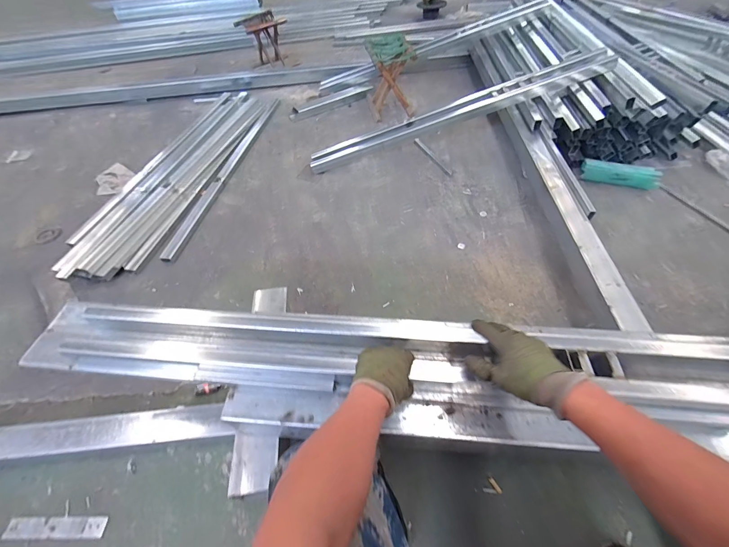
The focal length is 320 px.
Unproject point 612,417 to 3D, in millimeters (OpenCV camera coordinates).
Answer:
(270, 156, 347)

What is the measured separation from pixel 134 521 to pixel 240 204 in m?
1.082

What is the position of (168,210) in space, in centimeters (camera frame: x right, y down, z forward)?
(-81.0, -26.0, 132.4)

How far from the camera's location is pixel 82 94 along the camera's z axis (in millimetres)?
2041

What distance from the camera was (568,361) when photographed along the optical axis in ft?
1.873

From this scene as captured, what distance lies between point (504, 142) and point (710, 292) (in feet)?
3.005

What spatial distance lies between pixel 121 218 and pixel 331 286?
3.039 ft

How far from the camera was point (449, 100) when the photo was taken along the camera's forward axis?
195.3cm

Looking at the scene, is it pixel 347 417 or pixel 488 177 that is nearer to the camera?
pixel 347 417

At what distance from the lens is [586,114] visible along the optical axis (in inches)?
48.56

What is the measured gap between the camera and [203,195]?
141.3 centimetres

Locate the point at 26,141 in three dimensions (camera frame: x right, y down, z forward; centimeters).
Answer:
(-181.2, -70.5, 171.6)

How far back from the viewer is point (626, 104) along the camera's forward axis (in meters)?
1.193

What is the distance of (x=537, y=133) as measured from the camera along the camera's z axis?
129.7 cm

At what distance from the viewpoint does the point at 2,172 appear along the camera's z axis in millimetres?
1570

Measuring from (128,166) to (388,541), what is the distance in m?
1.895

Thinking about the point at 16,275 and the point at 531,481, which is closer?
the point at 531,481

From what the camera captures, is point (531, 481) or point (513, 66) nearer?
point (531, 481)

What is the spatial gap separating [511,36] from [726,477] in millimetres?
2019

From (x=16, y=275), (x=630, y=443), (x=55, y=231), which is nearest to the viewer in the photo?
(x=630, y=443)

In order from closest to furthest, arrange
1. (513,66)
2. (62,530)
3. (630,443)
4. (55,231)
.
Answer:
(630,443)
(62,530)
(55,231)
(513,66)

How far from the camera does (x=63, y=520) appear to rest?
0.753 m

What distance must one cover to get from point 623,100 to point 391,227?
1.004 m
